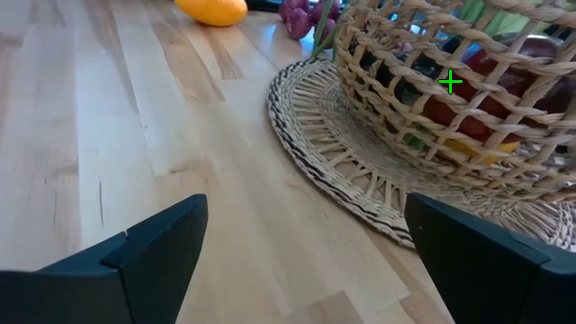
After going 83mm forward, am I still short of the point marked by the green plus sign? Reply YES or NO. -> YES
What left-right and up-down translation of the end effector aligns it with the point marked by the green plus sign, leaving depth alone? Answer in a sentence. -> Shift 105mm right and 38mm up.
